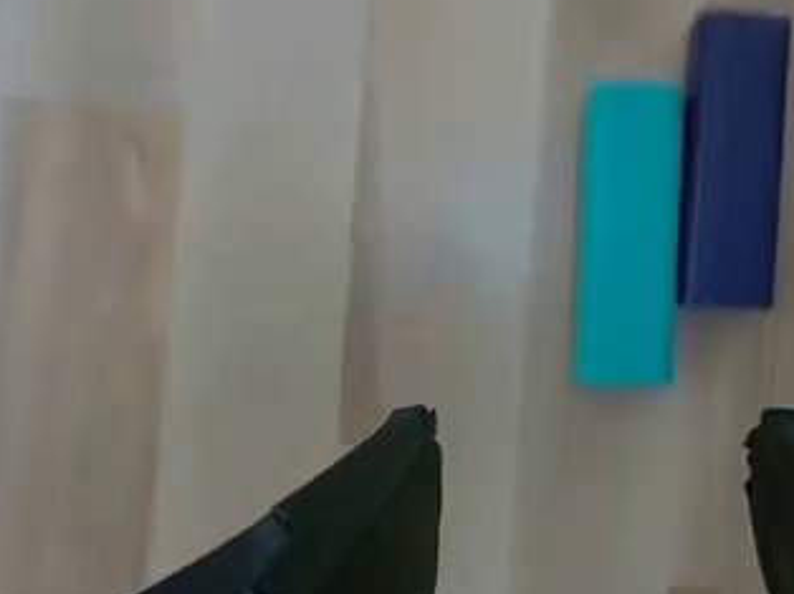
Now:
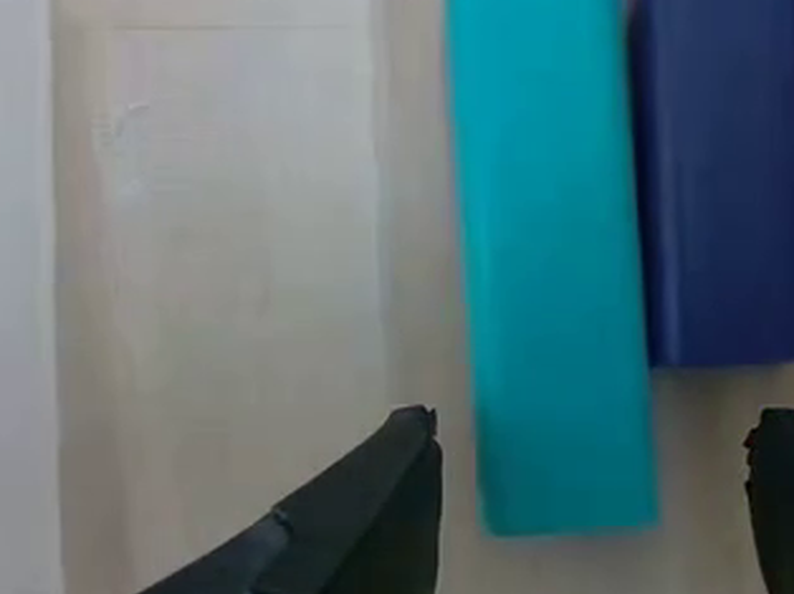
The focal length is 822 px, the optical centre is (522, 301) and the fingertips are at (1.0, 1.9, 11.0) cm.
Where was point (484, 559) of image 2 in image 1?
[569, 397]
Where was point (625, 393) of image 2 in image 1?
[663, 313]
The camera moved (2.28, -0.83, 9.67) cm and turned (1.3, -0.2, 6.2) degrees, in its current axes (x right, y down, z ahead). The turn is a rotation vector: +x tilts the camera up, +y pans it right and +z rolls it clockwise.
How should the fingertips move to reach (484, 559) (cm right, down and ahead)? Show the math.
Same point in image 1: (569, 397)
Lens distortion: small
Without the rotation = (569, 397) rotated by (-1.3, 0.2, -6.2) degrees = (583, 410)
Shift in y = 410 - 559 = -149 px
Pixels from centre = 410 - 301 = 109 px
Depth = (focal length · move down - pixels from centre · move ahead) / shift = (822 · (-0.83) - 109 · 9.67) / (-149) = (-682.26 - 1054.03) / (-149) = -1736.29 / (-149) = 11.7 cm
Right of the camera = (x - centre x) · depth / focal length = (484 - 522) · 11.7 / 822 = -0.5 cm
Down from the camera = (y - centre y) · depth / focal length = (559 - 301) · 11.7 / 822 = 3.7 cm
Offset = (right, down, depth) - fingertips = (-0.5, 3.7, 11.7) - (1.0, 1.9, 11.0) = (-1.5, 1.8, 0.7) cm
If I closed now, would that point be between the fingertips? no
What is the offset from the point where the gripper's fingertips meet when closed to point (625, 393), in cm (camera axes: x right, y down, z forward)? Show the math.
Same point in image 1: (663, 313)
Lens distortion: small
Without the rotation = (663, 313) rotated by (-1.3, 0.2, -6.2) degrees = (667, 316)
Shift in y = 316 - 393 = -77 px
Pixels from centre = 316 - 301 = 15 px
Depth = (focal length · move down - pixels from centre · move ahead) / shift = (822 · (-0.83) - 15 · 9.67) / (-77) = (-682.26 - 145.05) / (-77) = -827.31 / (-77) = 10.7 cm
Right of the camera = (x - centre x) · depth / focal length = (625 - 522) · 10.7 / 822 = 1.3 cm
Down from the camera = (y - centre y) · depth / focal length = (393 - 301) · 10.7 / 822 = 1.2 cm
Offset = (right, down, depth) - fingertips = (1.3, 1.2, 10.7) - (1.0, 1.9, 11.0) = (0.3, -0.7, -0.3) cm
If I closed now, would that point be between the fingertips? yes
